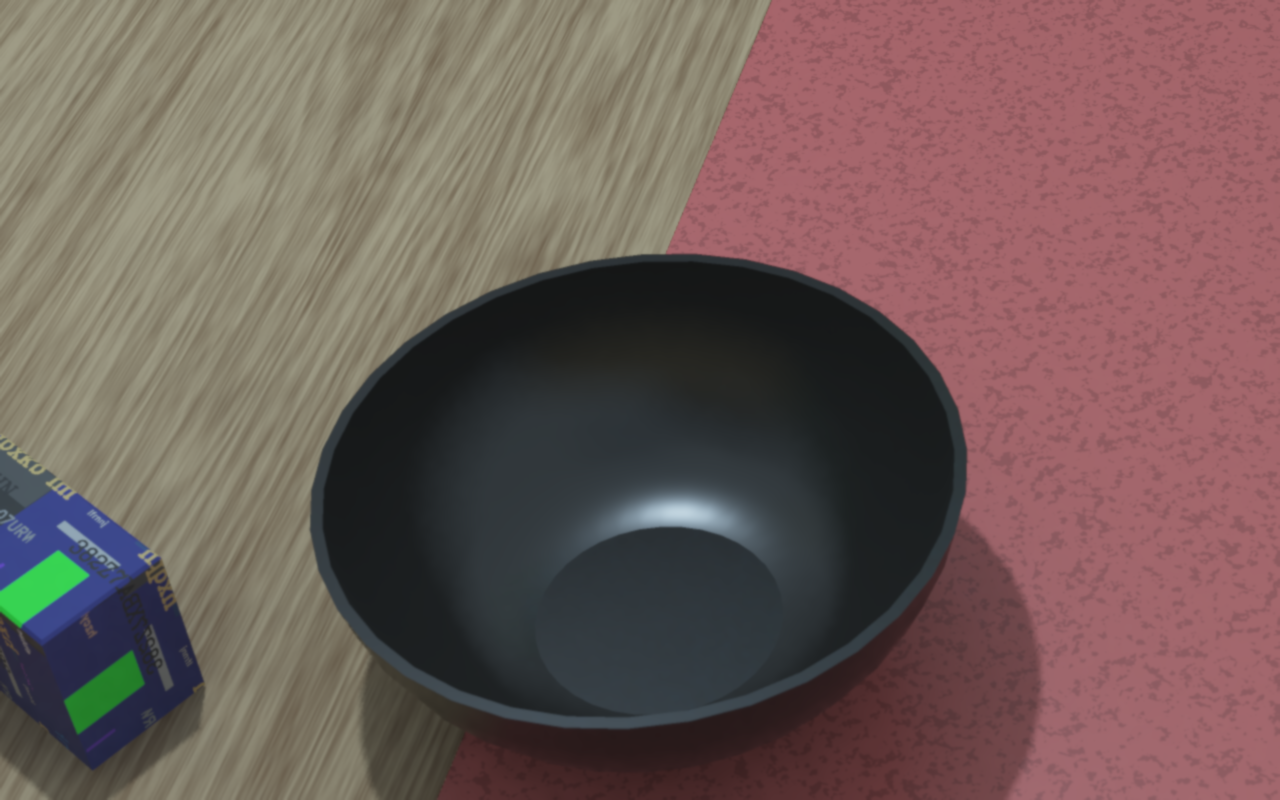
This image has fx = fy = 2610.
1. Pixel (322,620) from the bowl near (641,508), distance? [meters]
In the real scene, pixel (322,620) and the bowl near (641,508) are separated by 0.087 m, point to point.
2. does the bowl near (641,508) exceed 0.89 m in distance from the camera
(yes/no)
no
3. Is pixel (448,342) farther from the camera than pixel (40,206)? (yes/no)
no
4. how far is it pixel (448,342) to pixel (199,682)
[meters]
Straight-line distance, pixel (448,342) to pixel (199,682): 0.106 m.
